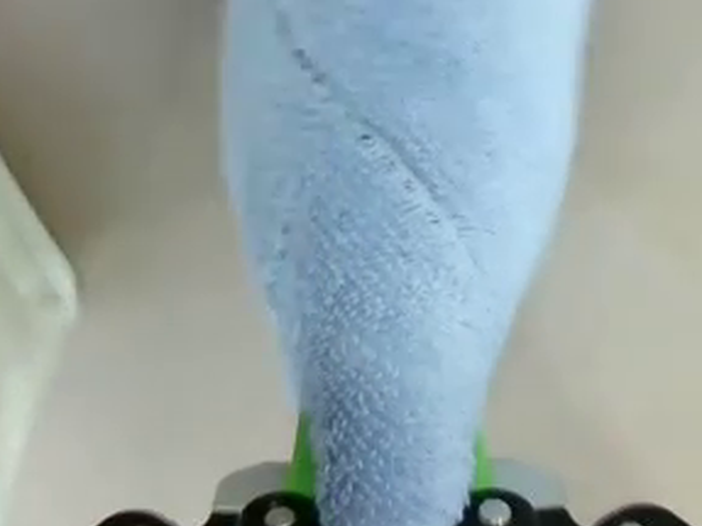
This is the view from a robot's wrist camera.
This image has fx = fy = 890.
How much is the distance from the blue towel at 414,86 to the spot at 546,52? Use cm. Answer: The distance is about 2.5 cm.
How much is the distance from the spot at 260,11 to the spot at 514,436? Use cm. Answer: The distance is about 29.6 cm.
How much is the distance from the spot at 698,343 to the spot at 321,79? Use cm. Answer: The distance is about 29.1 cm.
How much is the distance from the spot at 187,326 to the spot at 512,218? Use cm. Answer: The distance is about 23.4 cm.
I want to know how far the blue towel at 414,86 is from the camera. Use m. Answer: Maybe 0.126 m.
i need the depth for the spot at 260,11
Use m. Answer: I'd say 0.136 m.
